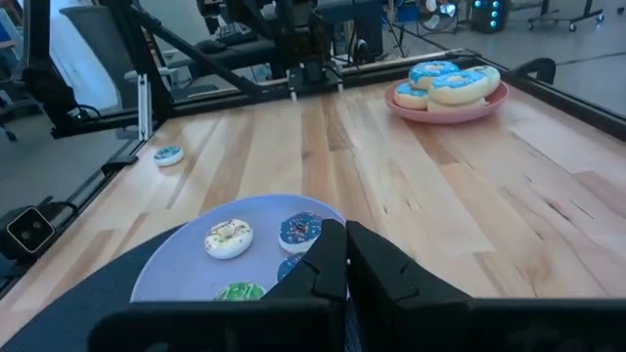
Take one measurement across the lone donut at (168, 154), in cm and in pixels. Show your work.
Actual span ~ 4.9 cm
Edges: (154, 159), (183, 152)
Apparent span = sqrt((183 - 154)**2 + (159 - 152)**2) = 30 px
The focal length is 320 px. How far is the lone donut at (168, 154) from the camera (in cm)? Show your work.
Depth = focal length * actual span / apparent span = 320 * 4.9 / 30 = 52.3 cm
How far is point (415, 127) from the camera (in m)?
0.500
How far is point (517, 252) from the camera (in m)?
0.271
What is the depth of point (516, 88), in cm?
56.7
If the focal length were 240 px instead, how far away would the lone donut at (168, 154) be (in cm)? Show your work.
Depth = focal length * actual span / apparent span = 240 * 4.9 / 30 = 39.2 cm
